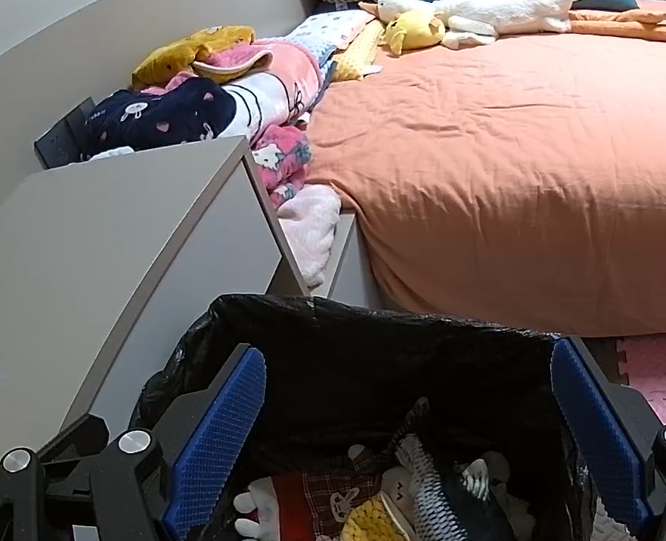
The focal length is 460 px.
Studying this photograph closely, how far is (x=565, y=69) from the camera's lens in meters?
1.03

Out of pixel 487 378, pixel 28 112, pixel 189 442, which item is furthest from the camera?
pixel 28 112

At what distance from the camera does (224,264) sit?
47.1 centimetres

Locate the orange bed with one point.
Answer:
[593, 170]

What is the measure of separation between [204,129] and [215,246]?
30.7 centimetres

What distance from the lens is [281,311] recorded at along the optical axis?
37.5 centimetres

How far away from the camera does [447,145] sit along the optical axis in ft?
2.94

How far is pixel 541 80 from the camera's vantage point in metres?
1.01

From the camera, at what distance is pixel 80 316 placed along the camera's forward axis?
13.35 inches

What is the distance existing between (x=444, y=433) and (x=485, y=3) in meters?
1.43

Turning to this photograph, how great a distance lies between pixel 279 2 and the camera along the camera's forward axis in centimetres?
148.0

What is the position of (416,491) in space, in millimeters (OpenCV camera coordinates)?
(66, 196, 361)

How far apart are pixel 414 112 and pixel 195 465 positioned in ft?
3.44

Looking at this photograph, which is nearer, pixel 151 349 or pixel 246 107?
pixel 151 349

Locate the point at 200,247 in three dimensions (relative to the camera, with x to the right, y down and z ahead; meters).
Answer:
(-0.130, -0.020, 0.429)

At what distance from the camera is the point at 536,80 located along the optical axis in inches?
40.00

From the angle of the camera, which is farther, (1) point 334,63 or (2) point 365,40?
(2) point 365,40

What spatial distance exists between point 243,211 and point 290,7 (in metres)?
1.44
